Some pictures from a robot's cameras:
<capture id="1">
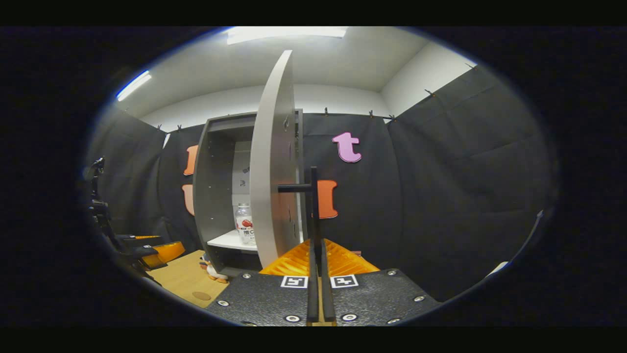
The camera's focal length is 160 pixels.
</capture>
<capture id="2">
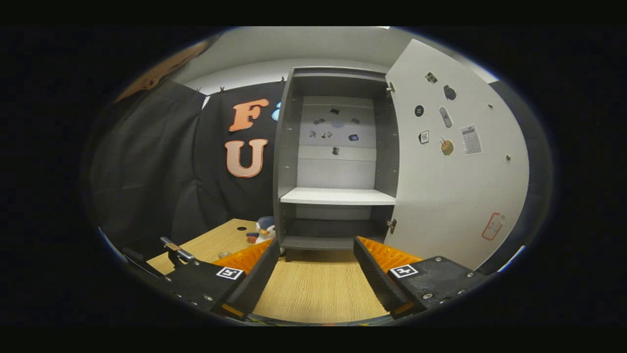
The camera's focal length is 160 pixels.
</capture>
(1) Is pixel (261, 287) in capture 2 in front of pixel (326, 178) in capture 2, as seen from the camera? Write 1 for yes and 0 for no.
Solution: 1
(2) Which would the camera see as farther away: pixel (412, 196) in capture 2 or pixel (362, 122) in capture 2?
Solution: pixel (362, 122) in capture 2
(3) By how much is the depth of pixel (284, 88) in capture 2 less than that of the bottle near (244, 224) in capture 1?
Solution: 6.6 centimeters
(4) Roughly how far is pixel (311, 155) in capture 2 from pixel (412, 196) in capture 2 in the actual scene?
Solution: 50.0 centimeters
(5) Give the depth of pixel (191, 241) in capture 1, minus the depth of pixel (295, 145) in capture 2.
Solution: 18.1 centimeters
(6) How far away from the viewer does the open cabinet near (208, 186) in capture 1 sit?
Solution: 53.2 centimeters
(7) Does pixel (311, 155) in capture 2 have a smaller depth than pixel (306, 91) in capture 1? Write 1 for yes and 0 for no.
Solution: 1
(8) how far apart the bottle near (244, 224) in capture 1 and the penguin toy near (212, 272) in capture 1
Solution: 39.0 centimeters
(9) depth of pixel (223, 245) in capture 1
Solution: 49.0 centimeters
